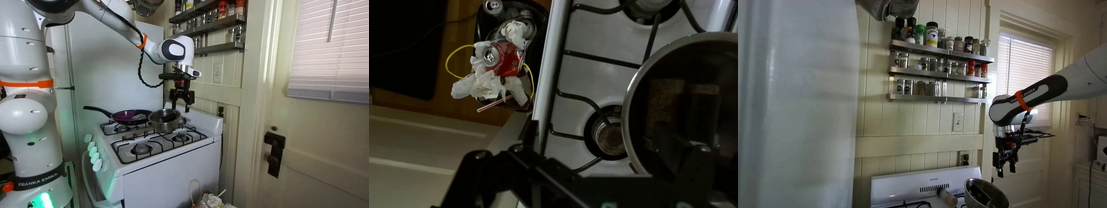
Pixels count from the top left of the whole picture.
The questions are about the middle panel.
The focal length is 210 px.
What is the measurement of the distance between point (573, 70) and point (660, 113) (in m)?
0.138

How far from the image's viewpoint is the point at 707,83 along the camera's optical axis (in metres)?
0.260

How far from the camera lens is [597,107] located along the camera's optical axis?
0.987 feet

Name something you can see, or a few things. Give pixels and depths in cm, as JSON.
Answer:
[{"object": "dark cylindrical jar", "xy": [701, 107], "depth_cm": 22.6}, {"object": "brown-filled cylindrical jar", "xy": [664, 104], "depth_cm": 26.4}]

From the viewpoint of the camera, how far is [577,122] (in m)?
0.355

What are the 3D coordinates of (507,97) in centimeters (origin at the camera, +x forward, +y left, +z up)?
(60.4, 13.7, 1.9)

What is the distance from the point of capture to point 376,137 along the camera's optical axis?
0.974 metres

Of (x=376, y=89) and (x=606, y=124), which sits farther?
(x=376, y=89)

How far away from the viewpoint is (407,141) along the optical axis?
3.203 feet

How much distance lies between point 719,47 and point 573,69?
0.180 meters

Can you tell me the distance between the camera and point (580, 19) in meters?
0.312

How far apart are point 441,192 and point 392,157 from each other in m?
0.323

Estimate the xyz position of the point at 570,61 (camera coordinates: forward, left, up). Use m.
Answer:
(0.325, -0.024, 0.067)

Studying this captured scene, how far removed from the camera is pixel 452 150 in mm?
942

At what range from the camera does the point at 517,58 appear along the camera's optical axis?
57.5 centimetres

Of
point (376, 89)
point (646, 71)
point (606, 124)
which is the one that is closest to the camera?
point (646, 71)

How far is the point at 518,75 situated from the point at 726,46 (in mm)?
474

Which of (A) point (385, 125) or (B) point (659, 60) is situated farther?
(A) point (385, 125)
